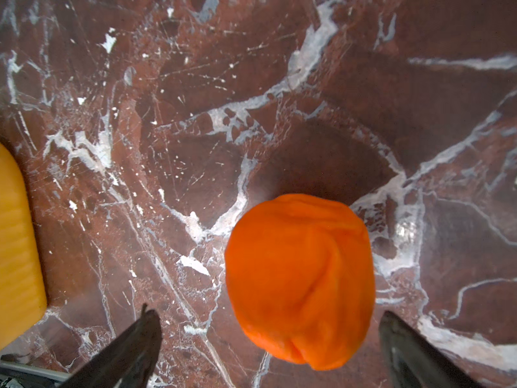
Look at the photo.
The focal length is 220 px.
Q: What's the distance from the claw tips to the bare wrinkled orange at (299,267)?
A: Distance is 3.2 centimeters.
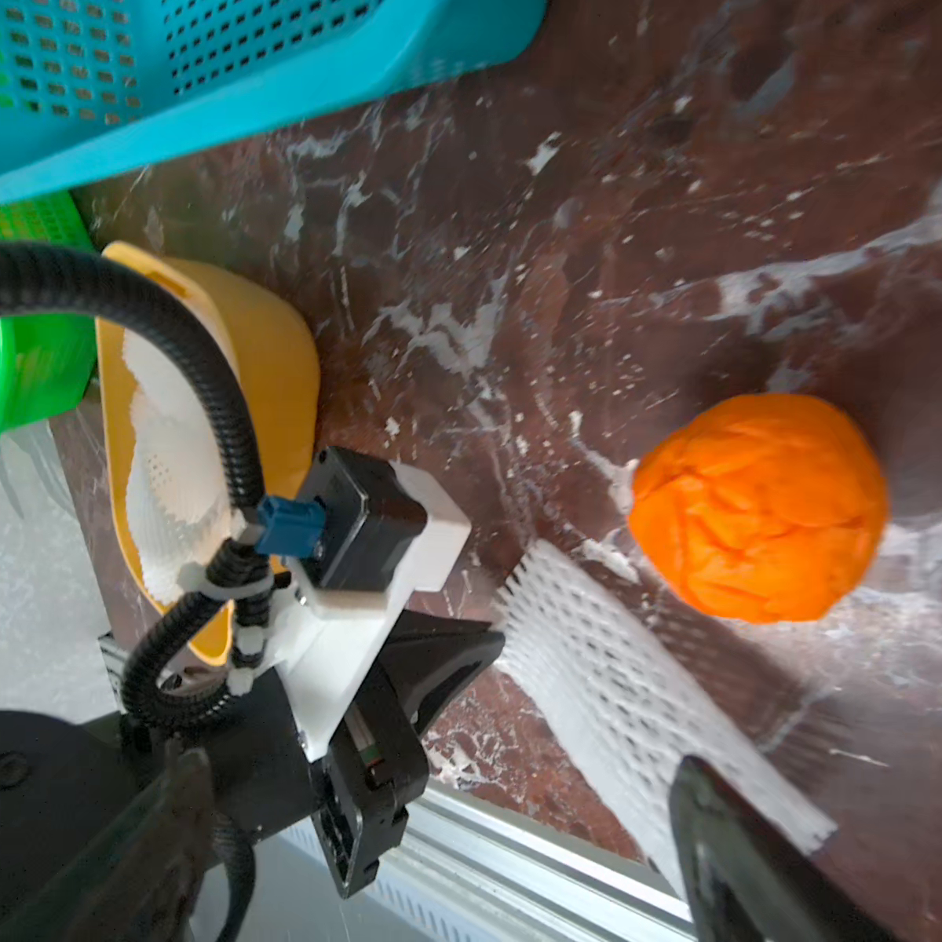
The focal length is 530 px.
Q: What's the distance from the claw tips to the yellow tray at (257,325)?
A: Distance is 23.7 centimeters.
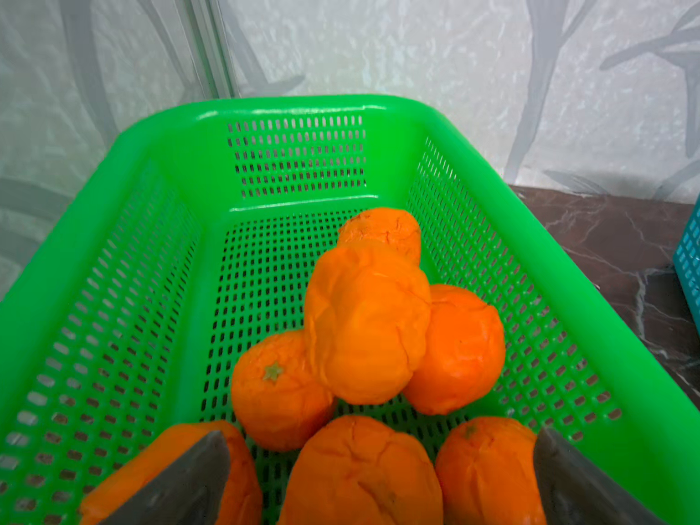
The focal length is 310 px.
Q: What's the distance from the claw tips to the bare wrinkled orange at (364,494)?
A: Distance is 3.4 centimeters.
